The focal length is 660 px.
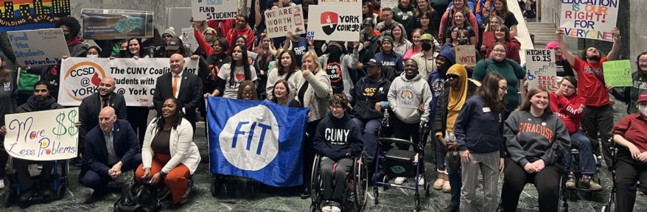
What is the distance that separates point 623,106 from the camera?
13047mm

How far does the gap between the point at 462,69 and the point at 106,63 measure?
5.53 metres

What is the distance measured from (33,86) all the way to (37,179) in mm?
2329

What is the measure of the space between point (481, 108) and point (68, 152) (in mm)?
5278

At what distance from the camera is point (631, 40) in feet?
44.4

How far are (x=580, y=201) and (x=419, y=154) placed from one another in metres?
2.13

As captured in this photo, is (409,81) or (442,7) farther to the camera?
(442,7)

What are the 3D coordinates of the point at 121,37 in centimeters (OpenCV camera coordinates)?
(-332, -112, 1085)

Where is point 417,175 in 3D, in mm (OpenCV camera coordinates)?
(1136, 830, 7945)

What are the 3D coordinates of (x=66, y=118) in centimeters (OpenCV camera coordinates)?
(-344, 16, 880)

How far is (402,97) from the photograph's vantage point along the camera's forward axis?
873 centimetres

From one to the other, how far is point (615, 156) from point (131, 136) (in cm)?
591

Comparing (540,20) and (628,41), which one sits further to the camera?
(540,20)

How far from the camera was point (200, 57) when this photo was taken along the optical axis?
982 cm

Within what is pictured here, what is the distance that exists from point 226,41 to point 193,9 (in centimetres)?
201

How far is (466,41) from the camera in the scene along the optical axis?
10305 mm

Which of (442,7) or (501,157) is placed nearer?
(501,157)

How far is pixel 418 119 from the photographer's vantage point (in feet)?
28.8

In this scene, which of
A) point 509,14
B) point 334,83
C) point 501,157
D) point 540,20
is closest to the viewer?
point 501,157

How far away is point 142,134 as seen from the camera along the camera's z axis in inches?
393

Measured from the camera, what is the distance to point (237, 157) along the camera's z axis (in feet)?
28.4

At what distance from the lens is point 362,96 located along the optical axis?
29.6 feet

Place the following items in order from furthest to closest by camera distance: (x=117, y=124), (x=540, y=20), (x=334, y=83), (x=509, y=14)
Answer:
(x=540, y=20) > (x=509, y=14) > (x=334, y=83) > (x=117, y=124)
